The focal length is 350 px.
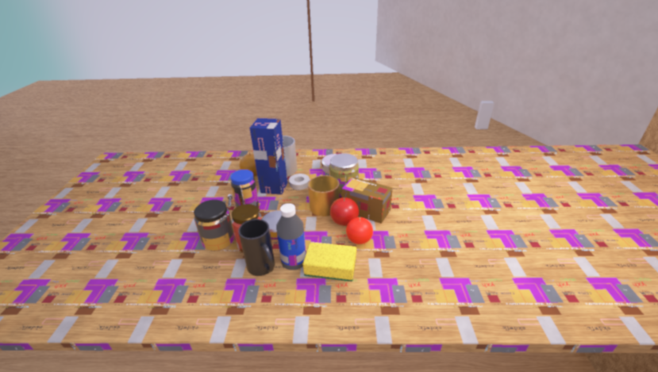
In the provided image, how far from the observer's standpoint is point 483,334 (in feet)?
2.14

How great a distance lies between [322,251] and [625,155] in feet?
3.69

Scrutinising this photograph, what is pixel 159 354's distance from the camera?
5.210 ft

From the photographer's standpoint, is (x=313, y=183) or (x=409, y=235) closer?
(x=409, y=235)

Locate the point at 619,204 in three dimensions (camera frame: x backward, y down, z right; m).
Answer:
(-0.966, 0.051, 0.806)

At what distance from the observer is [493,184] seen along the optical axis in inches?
41.81

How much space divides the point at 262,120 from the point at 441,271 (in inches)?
24.08

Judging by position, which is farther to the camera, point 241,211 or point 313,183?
point 313,183

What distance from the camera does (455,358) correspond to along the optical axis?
5.057ft

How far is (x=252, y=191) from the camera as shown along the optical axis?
2.990 ft

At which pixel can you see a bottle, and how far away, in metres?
(290,238), 0.739 metres

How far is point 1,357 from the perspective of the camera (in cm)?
159.6

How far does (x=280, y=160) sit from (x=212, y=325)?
1.587ft

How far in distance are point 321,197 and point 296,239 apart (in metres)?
0.20

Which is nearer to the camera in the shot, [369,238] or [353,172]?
[369,238]

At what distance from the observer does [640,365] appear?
1.26m

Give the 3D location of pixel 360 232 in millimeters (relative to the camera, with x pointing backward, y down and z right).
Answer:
(-821, 111, 75)

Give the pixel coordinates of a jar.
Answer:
[244, 188]

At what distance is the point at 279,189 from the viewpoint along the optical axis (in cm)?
103.2
